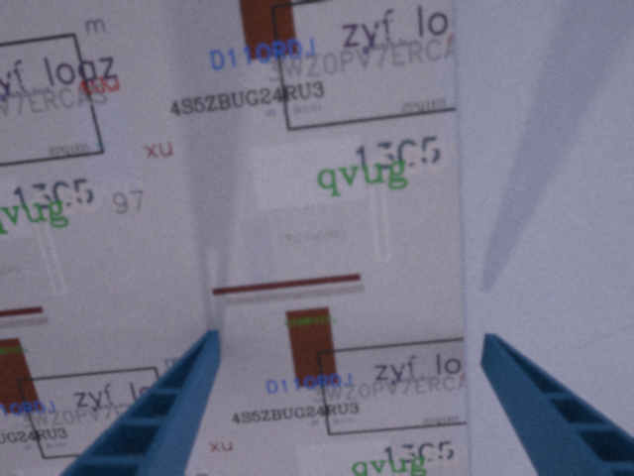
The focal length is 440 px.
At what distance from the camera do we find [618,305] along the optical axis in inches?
5.22

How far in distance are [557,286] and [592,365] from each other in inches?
1.20

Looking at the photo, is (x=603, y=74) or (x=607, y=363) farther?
(x=607, y=363)

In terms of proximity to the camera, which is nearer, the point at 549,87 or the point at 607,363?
the point at 549,87

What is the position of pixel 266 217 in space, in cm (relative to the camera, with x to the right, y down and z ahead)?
(-1.3, -0.5, 11.2)

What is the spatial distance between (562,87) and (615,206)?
0.038 metres

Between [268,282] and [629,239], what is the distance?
0.342 feet

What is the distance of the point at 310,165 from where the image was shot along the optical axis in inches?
4.27

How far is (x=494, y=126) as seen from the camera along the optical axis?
0.392 ft

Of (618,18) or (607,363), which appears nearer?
(618,18)

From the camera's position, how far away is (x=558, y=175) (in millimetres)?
123

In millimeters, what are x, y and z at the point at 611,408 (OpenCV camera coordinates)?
(95, 55, 142)

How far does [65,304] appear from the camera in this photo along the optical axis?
12.0cm

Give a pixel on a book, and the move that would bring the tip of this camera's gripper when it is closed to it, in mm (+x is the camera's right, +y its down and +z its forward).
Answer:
[233,229], offset (-31, -33, -9)

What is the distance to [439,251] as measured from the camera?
0.372 ft

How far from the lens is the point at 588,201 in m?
0.124

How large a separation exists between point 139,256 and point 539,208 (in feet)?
0.366

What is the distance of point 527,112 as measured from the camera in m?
0.118
